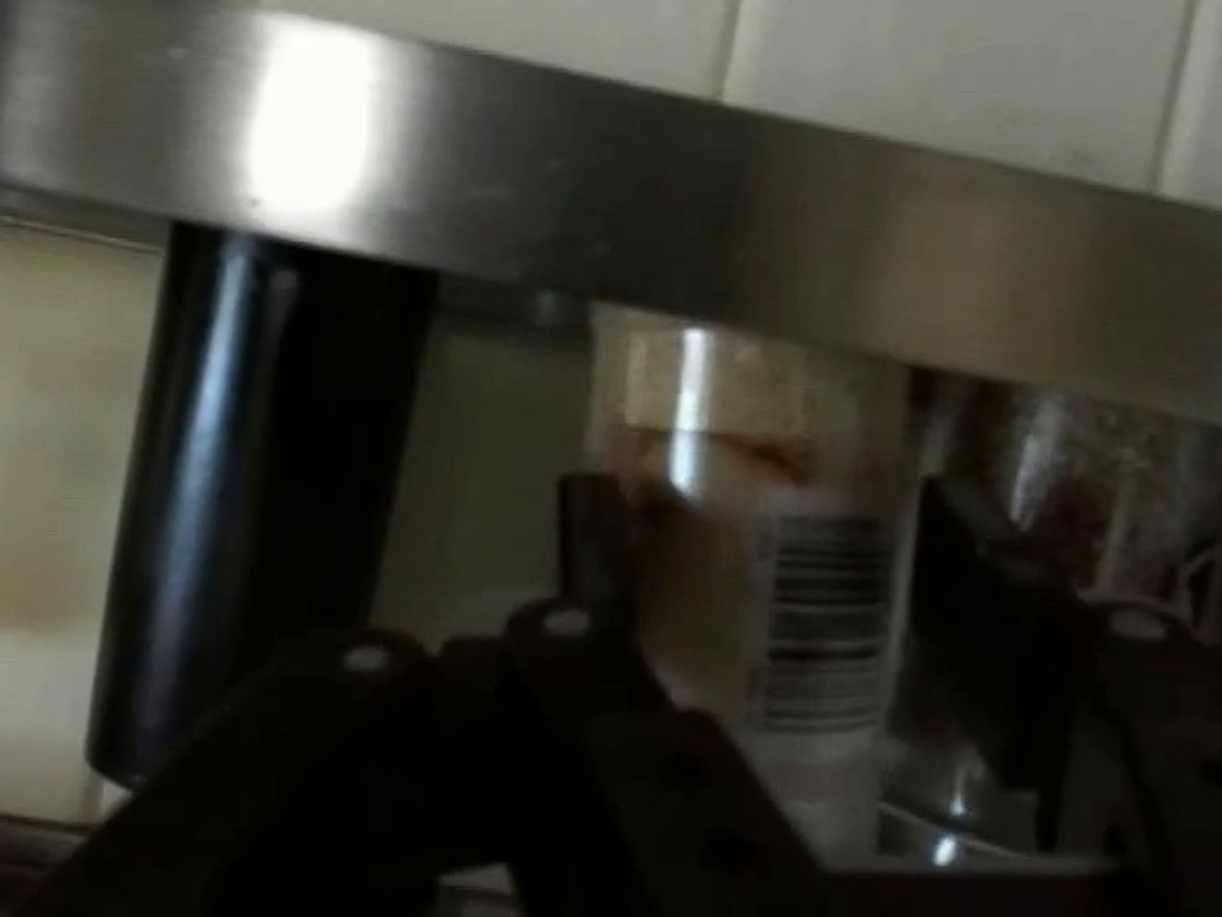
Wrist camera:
Q: Across the image, toward the black cylinder at 287,320, which way does the barcode at 828,556 need to go? Left or right?
A: Left.
Q: If the barcode at 828,556 is your reference, is the black cylinder at 287,320 up or down in this image?
A: Up.
